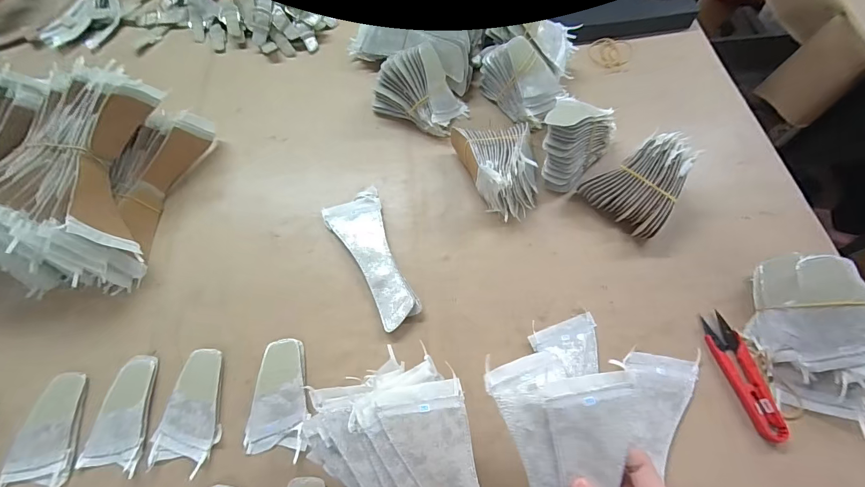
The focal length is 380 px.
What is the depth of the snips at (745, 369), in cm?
35.8
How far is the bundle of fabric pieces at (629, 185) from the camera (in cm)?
42.4
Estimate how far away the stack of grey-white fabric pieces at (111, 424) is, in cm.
36.9
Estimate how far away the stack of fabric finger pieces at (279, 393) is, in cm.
36.9
